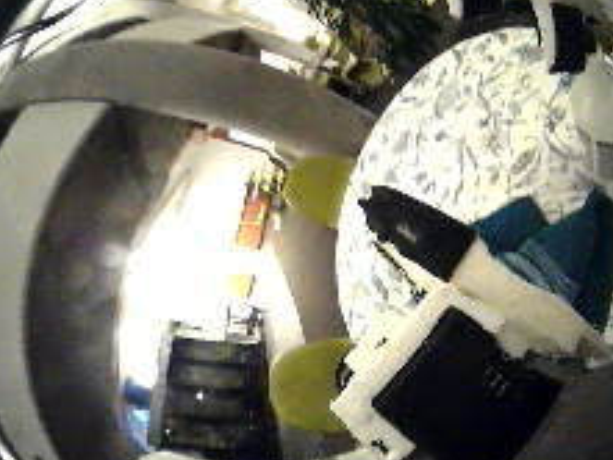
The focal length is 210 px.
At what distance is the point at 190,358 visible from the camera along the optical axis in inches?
119.35

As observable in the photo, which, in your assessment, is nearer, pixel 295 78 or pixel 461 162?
pixel 461 162

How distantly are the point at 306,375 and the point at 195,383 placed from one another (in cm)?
323.6

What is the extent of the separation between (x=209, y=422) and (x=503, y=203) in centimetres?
422.9

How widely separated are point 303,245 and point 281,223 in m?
1.61

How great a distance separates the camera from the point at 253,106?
4.759 feet

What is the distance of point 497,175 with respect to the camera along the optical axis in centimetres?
28.1

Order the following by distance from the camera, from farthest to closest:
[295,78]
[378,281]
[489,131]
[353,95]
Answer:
1. [353,95]
2. [295,78]
3. [378,281]
4. [489,131]

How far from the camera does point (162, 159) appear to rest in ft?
8.17

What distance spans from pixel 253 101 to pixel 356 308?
156.1 cm

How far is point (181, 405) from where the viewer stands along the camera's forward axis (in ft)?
7.87

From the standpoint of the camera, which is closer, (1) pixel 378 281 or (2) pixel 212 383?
(1) pixel 378 281

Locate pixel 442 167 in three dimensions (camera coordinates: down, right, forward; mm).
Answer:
(-144, 297, 405)

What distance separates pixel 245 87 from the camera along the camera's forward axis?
1.37 m

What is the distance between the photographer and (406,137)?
1.764ft

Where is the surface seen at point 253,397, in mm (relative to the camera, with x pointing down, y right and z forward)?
(2870, -977, 2955)

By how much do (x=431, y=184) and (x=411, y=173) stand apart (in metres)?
0.08

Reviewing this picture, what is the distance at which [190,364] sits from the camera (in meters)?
2.96

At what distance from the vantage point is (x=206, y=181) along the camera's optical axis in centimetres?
525.5

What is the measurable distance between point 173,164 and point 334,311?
3.08 metres

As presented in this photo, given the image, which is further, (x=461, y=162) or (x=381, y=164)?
(x=381, y=164)

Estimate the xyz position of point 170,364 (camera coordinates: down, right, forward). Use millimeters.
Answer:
(2218, -2374, 2814)

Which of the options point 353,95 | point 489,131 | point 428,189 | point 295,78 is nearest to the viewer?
point 489,131
